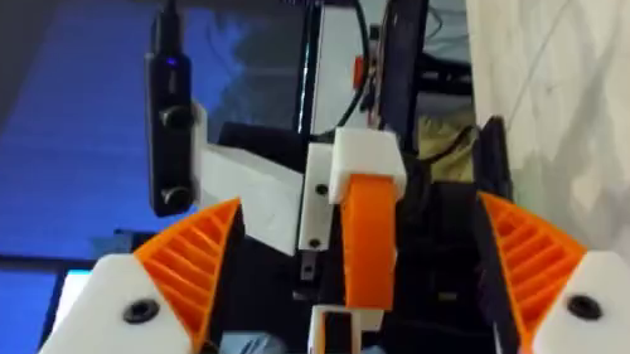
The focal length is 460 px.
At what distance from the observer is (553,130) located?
1.194 feet

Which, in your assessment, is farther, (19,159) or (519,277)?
(19,159)

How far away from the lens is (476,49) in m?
0.57

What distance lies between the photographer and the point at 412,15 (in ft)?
2.93

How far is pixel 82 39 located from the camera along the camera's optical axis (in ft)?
8.78

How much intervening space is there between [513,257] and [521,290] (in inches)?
0.56

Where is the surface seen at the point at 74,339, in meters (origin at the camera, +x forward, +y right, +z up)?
(0.109, -0.054, -0.037)

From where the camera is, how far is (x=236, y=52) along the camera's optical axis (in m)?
2.49

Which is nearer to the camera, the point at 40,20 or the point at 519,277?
the point at 519,277

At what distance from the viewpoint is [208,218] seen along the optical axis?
16.1 cm

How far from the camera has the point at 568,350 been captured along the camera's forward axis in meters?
0.09

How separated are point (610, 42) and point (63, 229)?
2.65m

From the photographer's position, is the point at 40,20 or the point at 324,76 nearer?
the point at 324,76

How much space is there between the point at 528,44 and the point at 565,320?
387 millimetres

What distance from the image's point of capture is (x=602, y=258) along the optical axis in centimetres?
12.1

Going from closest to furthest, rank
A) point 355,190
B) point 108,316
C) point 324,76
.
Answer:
point 108,316 < point 355,190 < point 324,76

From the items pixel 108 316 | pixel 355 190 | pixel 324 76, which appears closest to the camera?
pixel 108 316

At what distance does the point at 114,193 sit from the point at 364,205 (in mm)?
2535

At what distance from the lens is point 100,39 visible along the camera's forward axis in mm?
2677

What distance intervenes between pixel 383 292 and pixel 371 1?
2411mm

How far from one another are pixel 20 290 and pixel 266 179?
2.59 metres

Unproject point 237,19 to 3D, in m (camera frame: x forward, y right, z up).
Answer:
(2.535, -0.413, 0.850)

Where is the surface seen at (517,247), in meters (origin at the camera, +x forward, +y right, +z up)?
(0.135, 0.061, -0.021)
